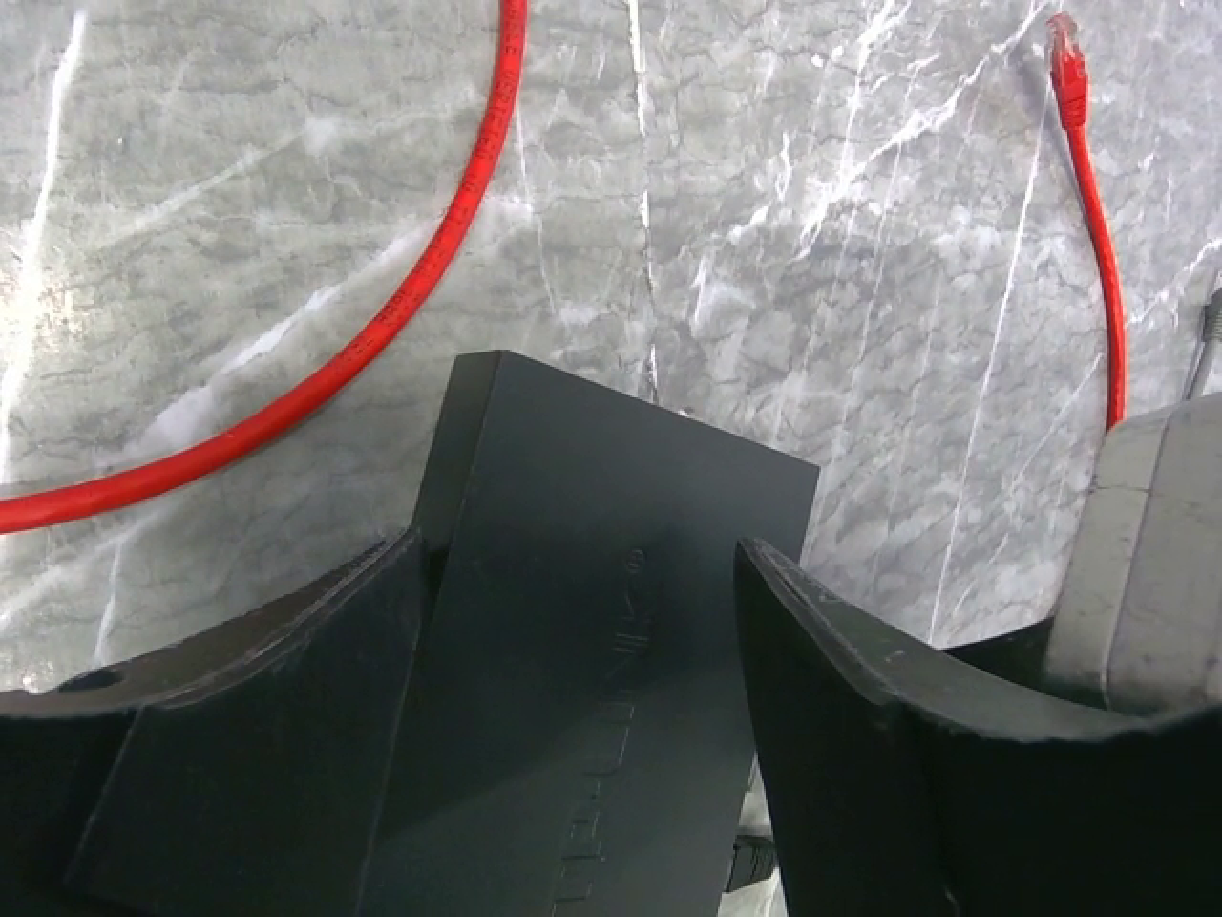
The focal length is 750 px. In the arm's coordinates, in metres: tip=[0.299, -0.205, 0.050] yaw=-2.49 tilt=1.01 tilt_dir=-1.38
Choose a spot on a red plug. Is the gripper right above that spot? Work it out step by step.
Red plug: pixel (1066, 62)
Going straight down, the gripper lands at: (557, 547)
Error right in the picture ≈ 0.247 m
Error up in the picture ≈ 0.182 m
Picture right, in the arm's axes = (cos(yaw), sin(yaw)) = (cos(-2.49), sin(-2.49)) = (-0.795, -0.606)
Picture up, in the arm's axes = (-sin(yaw), cos(yaw)) = (0.606, -0.795)
Move = error right * picture right + error up * picture up = 0.247 * (-0.795, -0.606) + 0.182 * (0.606, -0.795) = (-0.086, -0.294) m
Goal = tip + move = (0.299, -0.205) + (-0.086, -0.294) = (0.213, -0.499) m
Distance to move = sqrt((-0.086)^2 + (-0.294)^2) = 0.306 m
Lined up (within 0.02 m)? 0.306 >= 0.02, so no
